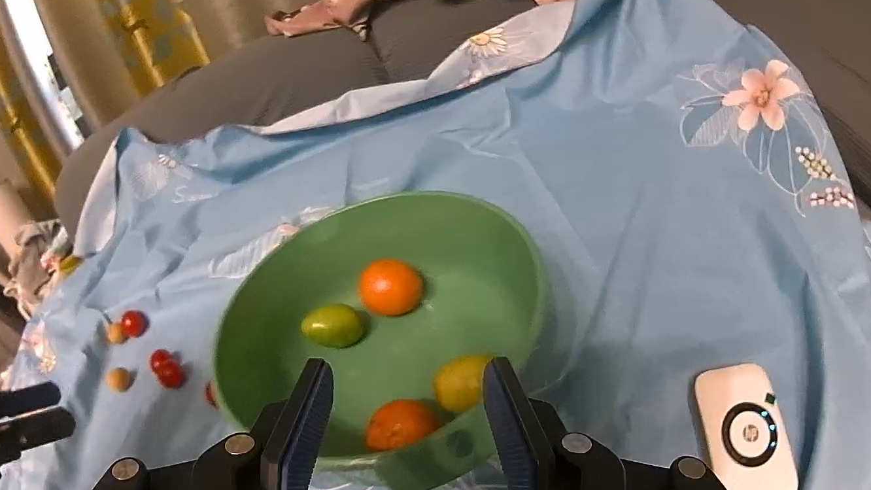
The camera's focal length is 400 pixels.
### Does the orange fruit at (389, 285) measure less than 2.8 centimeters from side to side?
No

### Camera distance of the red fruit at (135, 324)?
39.4 centimeters

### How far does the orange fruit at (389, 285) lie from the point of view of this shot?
29.7 centimeters

